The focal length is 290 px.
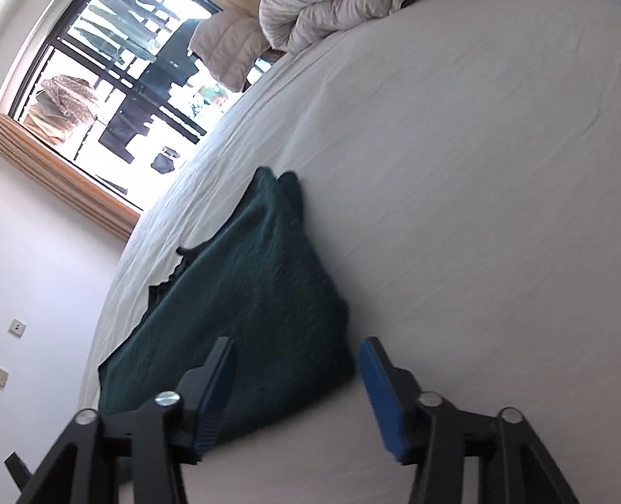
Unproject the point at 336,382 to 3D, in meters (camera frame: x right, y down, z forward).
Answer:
(0.014, 0.068, 0.142)

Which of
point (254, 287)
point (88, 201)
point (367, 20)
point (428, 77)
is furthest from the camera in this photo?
point (88, 201)

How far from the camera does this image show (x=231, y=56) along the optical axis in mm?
1667

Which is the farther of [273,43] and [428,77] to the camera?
[273,43]

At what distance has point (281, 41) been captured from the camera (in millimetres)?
1088

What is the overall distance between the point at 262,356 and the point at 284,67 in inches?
45.91

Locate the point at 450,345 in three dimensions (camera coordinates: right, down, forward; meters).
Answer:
(0.066, 0.043, 0.121)

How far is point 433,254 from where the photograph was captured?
0.156 metres

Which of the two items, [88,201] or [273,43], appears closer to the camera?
[273,43]

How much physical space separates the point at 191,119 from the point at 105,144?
73.60 inches

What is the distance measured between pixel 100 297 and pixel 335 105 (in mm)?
2084

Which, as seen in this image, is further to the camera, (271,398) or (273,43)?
(273,43)

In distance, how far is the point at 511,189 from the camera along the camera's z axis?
0.460 ft

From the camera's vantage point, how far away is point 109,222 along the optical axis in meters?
2.117

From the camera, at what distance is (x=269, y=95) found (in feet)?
2.527

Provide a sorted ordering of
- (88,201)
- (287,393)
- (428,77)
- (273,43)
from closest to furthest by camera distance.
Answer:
(287,393)
(428,77)
(273,43)
(88,201)

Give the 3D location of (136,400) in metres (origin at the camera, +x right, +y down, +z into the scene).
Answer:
(-0.188, 0.159, 0.247)

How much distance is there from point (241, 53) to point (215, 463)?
7.201 ft

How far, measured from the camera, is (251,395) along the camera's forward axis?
0.160m

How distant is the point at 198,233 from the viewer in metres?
0.460

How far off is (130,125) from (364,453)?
4.149 meters

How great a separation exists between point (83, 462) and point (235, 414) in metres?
0.131

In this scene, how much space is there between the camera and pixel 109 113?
2.718m
